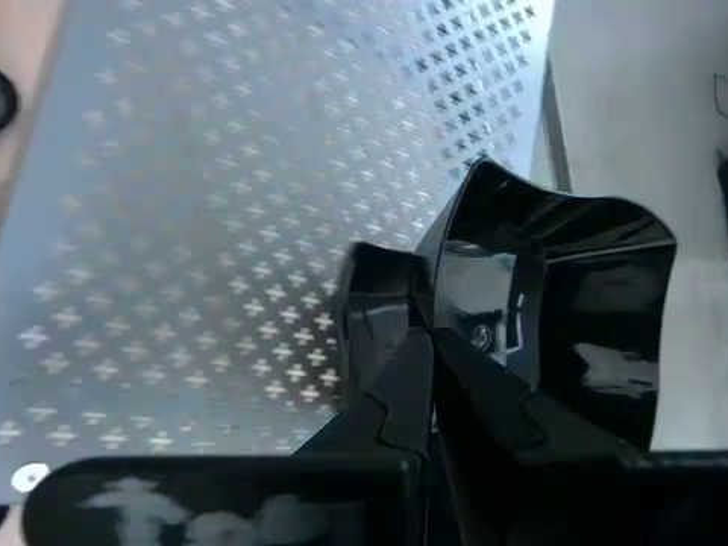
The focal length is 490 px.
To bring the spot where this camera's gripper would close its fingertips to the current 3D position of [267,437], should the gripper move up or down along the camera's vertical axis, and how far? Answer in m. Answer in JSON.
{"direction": "down", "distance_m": 0.049}

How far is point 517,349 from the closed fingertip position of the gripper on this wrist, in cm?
7.4

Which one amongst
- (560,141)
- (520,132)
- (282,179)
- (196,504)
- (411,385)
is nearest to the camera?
(196,504)

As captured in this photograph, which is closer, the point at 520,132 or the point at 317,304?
the point at 317,304

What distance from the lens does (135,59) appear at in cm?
19.0

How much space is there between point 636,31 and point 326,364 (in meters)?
2.199

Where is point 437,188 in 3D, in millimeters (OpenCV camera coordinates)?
(38, -43, 249)

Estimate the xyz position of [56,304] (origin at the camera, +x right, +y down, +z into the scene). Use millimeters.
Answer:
(-105, 11, 174)

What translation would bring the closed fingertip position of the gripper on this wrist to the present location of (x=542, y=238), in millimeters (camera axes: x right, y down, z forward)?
(45, -31, 60)

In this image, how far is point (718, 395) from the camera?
2048 millimetres

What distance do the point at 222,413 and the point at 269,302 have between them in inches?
1.88

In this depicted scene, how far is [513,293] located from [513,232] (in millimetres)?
22

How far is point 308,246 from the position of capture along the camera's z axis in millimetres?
217

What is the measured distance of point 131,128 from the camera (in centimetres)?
18.8

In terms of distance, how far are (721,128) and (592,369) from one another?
2.575 m

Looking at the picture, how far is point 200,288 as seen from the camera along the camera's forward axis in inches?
7.74

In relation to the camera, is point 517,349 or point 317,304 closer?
point 517,349

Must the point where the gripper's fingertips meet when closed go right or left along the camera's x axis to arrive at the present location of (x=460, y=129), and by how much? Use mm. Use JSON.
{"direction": "right", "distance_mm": 34}

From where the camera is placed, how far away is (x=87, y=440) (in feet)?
0.583

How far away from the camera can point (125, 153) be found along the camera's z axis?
0.611ft

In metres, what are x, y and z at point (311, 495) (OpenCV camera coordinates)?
(-0.004, 0.015, 0.034)

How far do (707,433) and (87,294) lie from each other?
98.67 inches

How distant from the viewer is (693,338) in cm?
197.1

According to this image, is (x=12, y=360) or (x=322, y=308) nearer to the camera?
(x=12, y=360)

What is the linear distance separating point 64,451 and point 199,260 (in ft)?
0.263

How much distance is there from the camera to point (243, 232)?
20.5 cm

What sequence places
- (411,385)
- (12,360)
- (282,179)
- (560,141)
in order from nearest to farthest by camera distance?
(411,385), (12,360), (282,179), (560,141)
